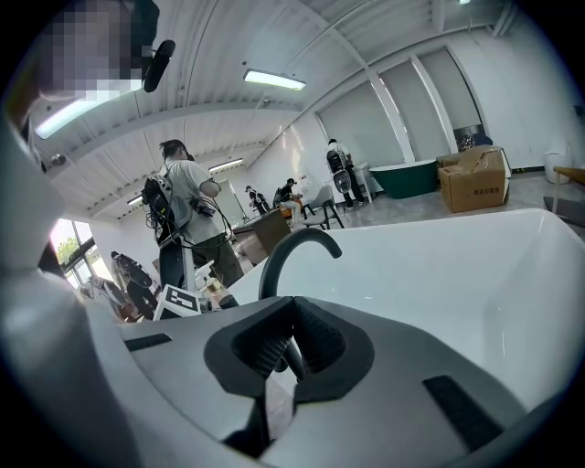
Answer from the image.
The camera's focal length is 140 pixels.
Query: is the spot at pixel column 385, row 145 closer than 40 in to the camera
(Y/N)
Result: N
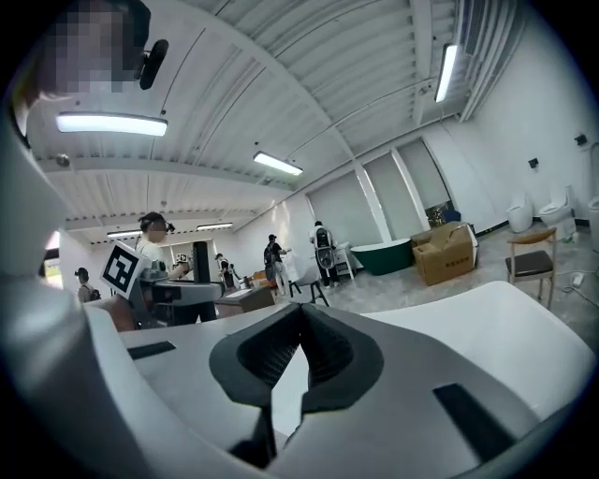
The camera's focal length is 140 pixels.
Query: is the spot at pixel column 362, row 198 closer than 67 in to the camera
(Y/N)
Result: N
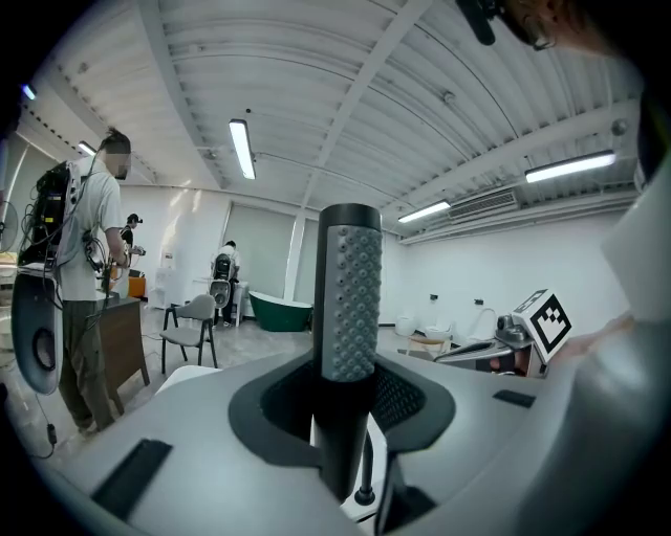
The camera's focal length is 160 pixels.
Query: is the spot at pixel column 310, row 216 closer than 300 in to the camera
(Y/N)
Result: Y
